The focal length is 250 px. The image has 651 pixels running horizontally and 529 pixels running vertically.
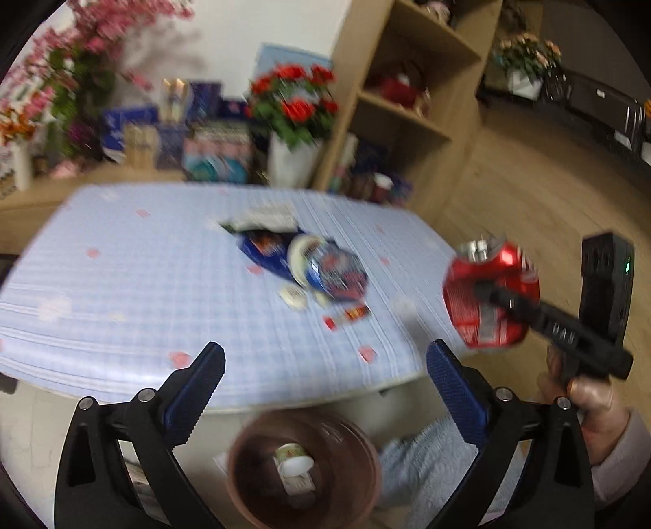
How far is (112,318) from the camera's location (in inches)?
9.76

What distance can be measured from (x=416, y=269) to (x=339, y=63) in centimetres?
74.3

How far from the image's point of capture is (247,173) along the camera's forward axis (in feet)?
2.188

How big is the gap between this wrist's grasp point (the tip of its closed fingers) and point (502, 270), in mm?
161

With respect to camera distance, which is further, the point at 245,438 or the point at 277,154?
the point at 277,154

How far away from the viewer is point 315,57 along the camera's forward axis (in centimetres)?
67.7

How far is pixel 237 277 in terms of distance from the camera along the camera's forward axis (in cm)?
38.8

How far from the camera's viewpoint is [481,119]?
27.14 inches

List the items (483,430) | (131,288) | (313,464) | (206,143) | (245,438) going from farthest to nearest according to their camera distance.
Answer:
1. (206,143)
2. (313,464)
3. (245,438)
4. (131,288)
5. (483,430)

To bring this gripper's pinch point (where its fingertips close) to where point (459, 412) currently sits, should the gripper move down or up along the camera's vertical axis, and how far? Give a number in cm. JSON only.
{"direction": "down", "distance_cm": 1.9}

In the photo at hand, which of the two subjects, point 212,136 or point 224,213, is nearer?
point 224,213

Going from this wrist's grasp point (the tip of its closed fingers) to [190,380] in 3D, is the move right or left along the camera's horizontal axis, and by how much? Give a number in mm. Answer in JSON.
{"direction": "left", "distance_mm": 48}

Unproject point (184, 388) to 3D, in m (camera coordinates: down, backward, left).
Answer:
(0.041, -0.071, 0.049)

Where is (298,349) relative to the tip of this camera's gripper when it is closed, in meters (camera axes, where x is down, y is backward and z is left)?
(0.070, -0.190, 0.033)

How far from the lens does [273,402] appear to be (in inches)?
10.49

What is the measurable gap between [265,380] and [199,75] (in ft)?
3.464

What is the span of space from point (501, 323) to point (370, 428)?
728 mm

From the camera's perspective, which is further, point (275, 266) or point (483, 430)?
point (275, 266)

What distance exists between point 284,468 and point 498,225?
0.973 meters

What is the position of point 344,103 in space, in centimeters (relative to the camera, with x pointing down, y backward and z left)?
(-49.2, -62.1, -6.0)

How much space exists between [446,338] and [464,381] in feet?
1.297

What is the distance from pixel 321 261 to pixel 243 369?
194 millimetres

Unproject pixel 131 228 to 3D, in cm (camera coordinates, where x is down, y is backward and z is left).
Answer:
(-8.5, -39.5, 39.1)

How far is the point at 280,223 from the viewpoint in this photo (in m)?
0.432

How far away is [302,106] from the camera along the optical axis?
54.1 centimetres

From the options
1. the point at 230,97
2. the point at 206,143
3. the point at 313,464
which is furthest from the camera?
the point at 230,97

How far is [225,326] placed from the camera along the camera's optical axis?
1.022ft
